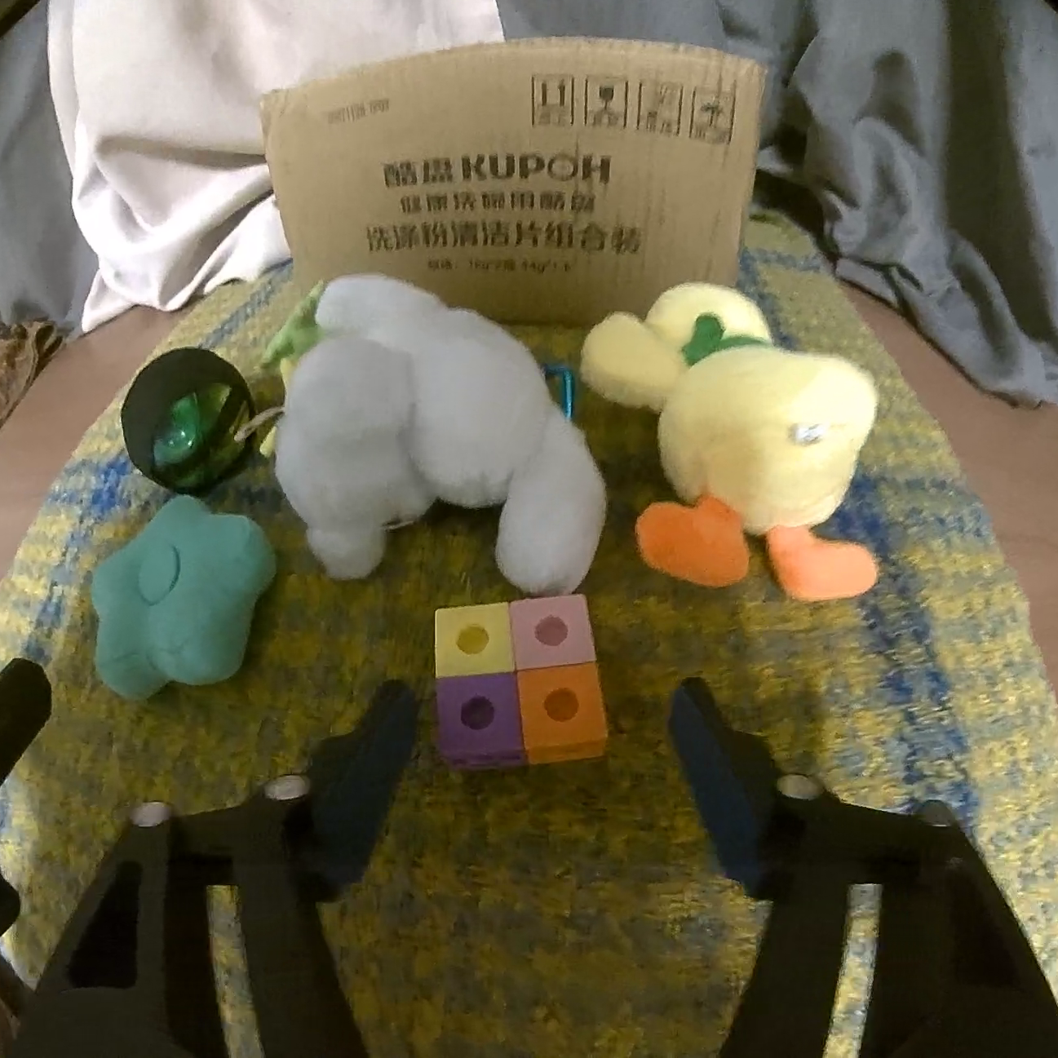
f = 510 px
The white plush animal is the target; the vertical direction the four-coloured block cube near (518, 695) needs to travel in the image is up.
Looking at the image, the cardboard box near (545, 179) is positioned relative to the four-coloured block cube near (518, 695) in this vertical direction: up.
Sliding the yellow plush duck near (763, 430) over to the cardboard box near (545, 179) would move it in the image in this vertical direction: up.
